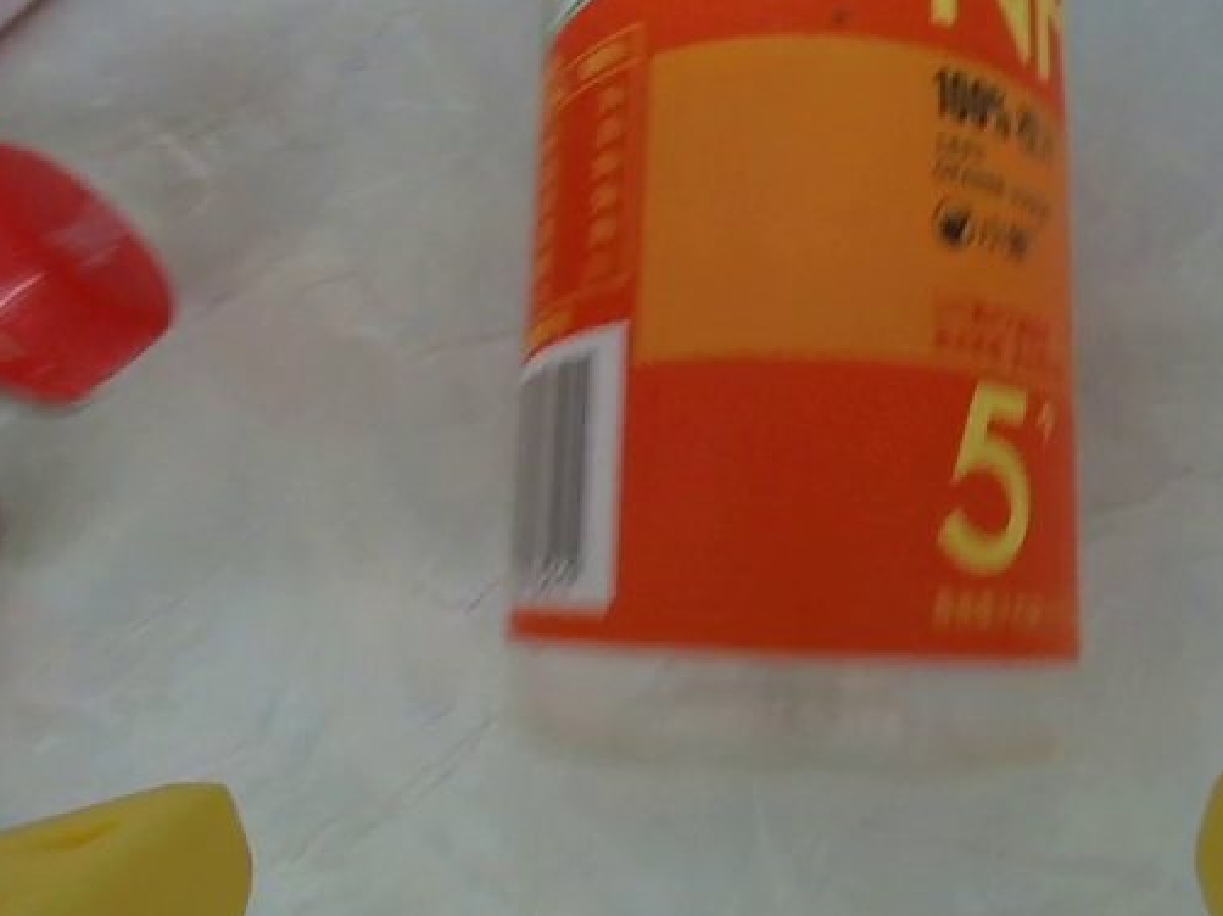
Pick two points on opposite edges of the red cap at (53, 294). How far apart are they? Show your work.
Real size ≈ 3.1 cm
Edges: (53, 162), (53, 403)
Size in pixels = 403 - 162 = 241 px
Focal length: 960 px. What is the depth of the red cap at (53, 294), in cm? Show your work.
Distance = focal length · real size / size in pixels = 960 · 3.1 / 241 = 12.3 cm
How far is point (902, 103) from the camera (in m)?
0.080
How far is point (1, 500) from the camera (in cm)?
15.7
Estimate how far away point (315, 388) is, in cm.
15.0
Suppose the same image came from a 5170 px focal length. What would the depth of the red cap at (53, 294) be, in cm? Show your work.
Distance = focal length · real size / size in pixels = 5170 · 3.1 / 241 = 66.5 cm
